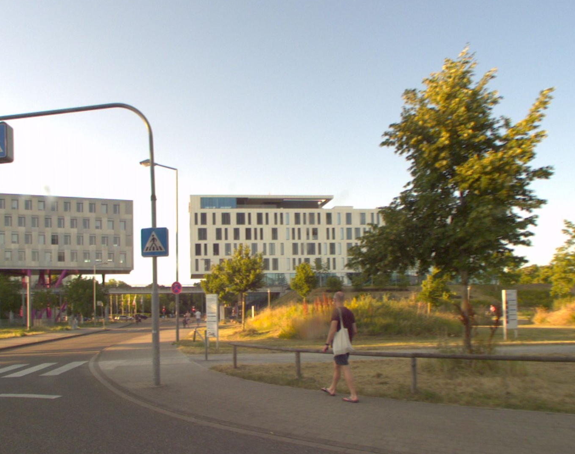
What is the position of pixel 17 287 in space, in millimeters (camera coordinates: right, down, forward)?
(-46415, 9721, 63073)

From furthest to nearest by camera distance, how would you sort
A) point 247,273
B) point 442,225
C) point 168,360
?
point 247,273 > point 168,360 > point 442,225

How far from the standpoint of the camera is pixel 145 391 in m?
7.45

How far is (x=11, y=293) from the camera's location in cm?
6035

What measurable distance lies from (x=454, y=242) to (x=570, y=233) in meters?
19.8

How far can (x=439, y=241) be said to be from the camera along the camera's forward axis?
993cm

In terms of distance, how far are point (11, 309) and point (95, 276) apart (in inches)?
651

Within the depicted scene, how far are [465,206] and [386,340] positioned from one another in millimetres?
10748

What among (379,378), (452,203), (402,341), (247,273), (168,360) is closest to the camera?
(379,378)

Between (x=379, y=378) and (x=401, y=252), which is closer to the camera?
(x=379, y=378)

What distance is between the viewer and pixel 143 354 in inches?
550

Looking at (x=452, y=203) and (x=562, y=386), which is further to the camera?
(x=452, y=203)

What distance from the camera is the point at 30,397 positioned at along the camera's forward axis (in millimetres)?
6852

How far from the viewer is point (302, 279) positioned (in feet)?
128

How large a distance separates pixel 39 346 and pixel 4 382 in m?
16.0

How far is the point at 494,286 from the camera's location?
82.8 metres

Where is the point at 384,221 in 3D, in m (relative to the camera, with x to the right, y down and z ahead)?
(1.99, -0.04, 9.70)

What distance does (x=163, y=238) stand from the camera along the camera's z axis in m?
8.50

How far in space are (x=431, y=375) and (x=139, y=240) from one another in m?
6.76

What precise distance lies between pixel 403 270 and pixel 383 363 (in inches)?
142

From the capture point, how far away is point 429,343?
1771cm

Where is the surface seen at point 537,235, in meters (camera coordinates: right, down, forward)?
(4.52, 0.27, 8.81)

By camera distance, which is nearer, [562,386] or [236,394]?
[236,394]
